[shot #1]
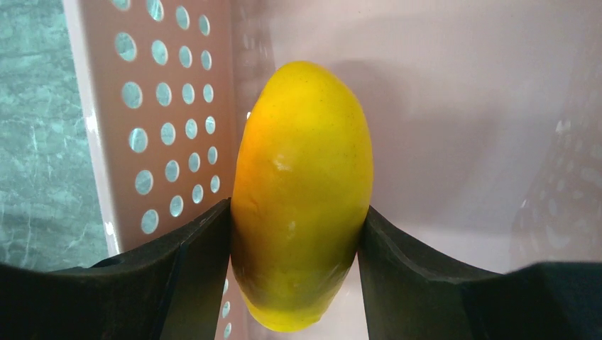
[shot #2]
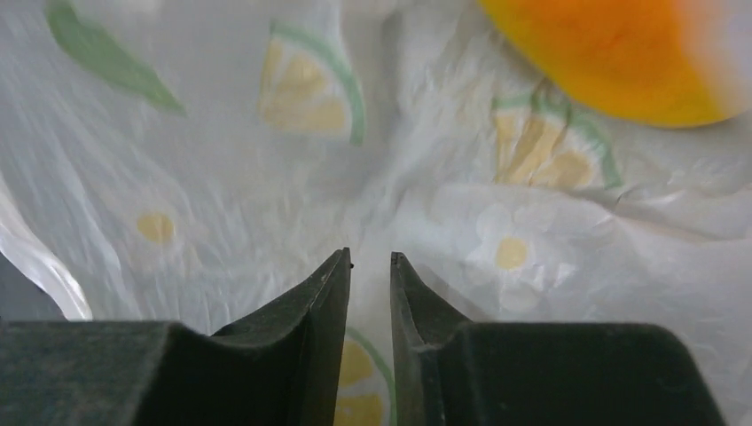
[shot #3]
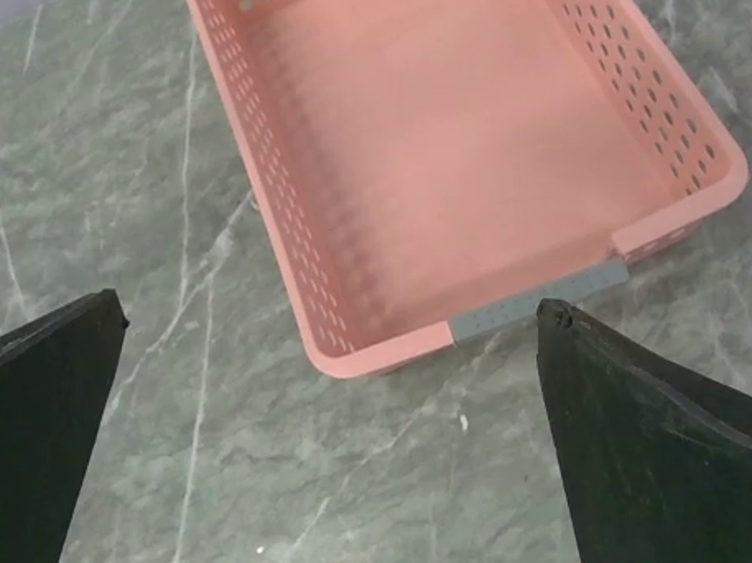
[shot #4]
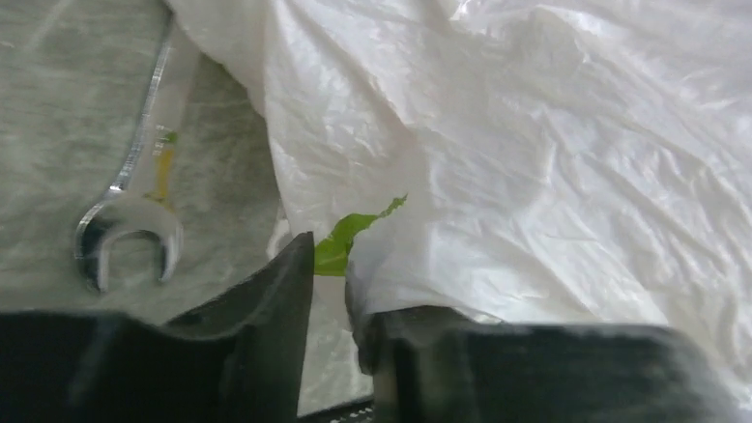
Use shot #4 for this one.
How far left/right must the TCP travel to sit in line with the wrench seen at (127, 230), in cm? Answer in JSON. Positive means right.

{"right_cm": -10.3}

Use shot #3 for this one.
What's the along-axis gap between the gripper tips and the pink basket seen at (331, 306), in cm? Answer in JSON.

{"answer_cm": 12.6}

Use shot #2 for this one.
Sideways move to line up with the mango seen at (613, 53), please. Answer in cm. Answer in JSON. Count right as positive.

{"right_cm": 9.8}

